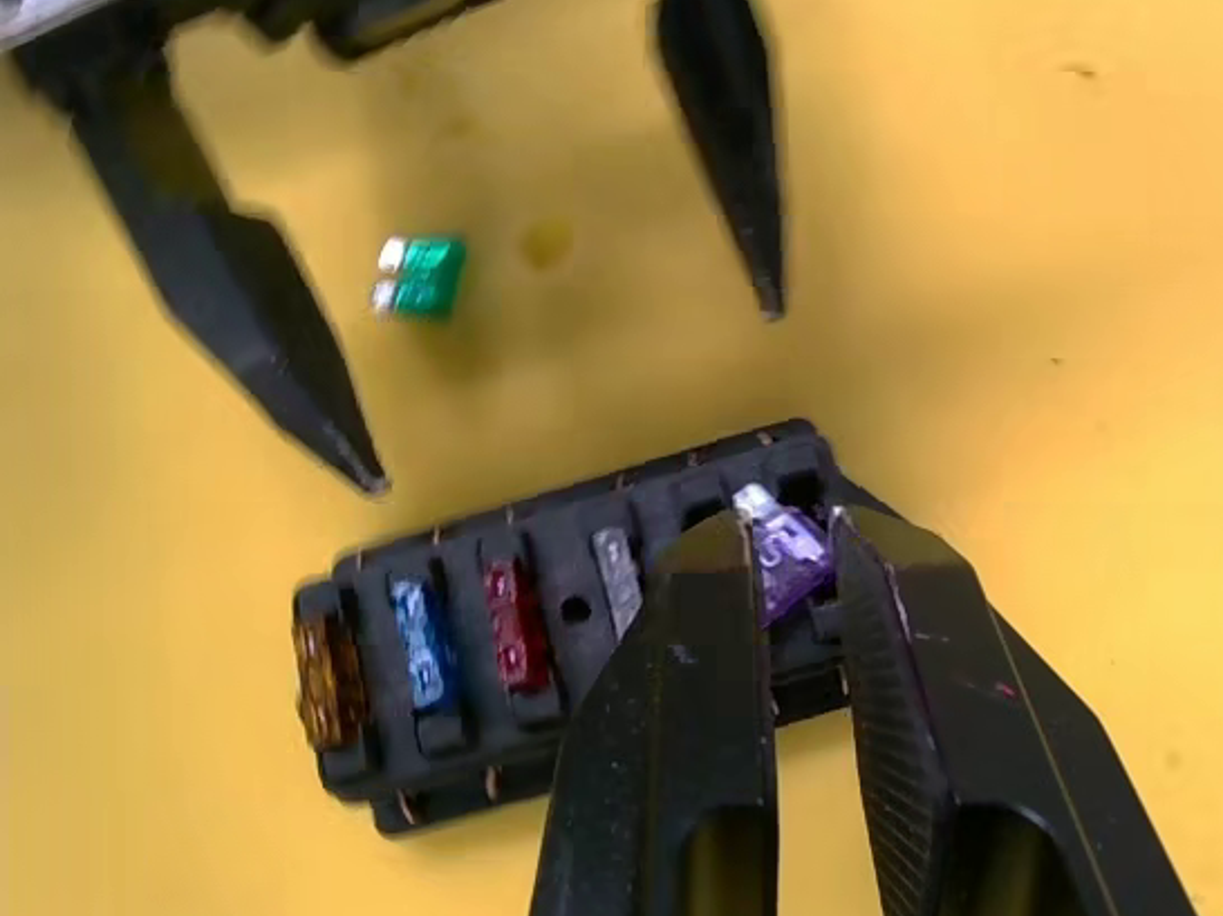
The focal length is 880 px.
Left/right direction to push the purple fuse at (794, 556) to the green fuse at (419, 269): left.
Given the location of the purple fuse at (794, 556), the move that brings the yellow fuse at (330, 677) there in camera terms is 70 millimeters to the right, 18 millimeters up and 1 millimeter forward.
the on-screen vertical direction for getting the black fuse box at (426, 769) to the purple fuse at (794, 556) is up
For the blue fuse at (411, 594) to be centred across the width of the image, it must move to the right.
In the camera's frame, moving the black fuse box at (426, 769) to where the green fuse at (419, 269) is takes 16 millimeters to the left, 85 millimeters up and 45 millimeters forward.
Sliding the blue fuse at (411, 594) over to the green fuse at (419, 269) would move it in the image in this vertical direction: up.
